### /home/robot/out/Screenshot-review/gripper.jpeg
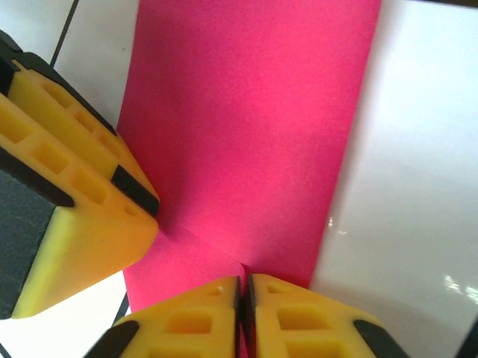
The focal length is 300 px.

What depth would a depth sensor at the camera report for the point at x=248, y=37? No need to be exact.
About 0.11 meters
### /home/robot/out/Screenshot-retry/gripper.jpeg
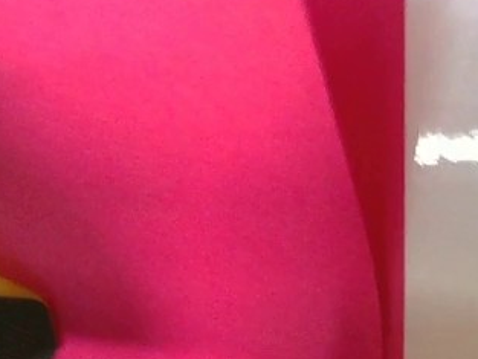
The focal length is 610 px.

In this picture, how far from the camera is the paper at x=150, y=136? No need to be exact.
About 0.11 meters
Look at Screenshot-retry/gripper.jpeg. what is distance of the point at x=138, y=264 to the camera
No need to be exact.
About 0.12 meters
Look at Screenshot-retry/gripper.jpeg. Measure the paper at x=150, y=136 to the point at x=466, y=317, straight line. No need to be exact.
About 0.06 meters
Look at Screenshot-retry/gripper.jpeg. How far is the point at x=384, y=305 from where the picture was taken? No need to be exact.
About 0.09 meters
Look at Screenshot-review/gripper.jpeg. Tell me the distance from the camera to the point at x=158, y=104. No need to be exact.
About 0.12 meters
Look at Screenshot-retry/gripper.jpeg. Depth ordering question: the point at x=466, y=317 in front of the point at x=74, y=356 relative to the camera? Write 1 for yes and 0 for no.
1
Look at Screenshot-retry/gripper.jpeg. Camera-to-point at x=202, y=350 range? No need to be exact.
About 0.11 meters
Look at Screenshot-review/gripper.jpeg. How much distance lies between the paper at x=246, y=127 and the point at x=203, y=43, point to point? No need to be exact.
About 0.04 meters
